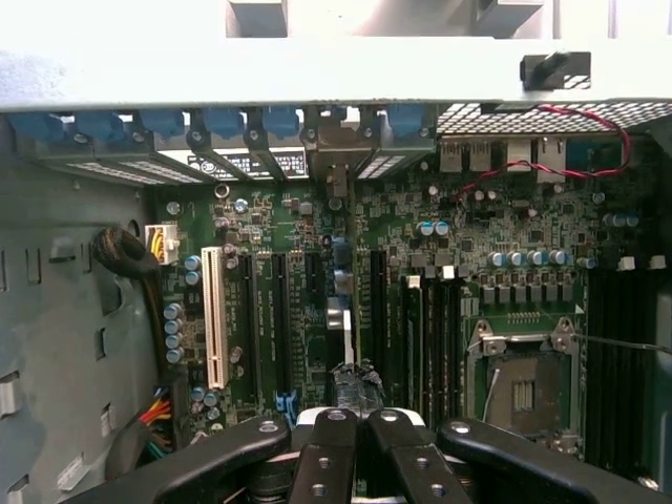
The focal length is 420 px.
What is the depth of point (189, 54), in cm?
10.5
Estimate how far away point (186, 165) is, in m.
0.185
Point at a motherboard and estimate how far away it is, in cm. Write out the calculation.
Pixel: (439, 286)
Endpoints: (164, 297), (587, 300)
Size in the image = √((587 - 164)² + (300 - 297)²) = 423 px
True size ≈ 27.3 cm
Depth = focal length · true size / size in the image = 420 · 27.3 / 423 = 27.1 cm
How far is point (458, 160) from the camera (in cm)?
24.5
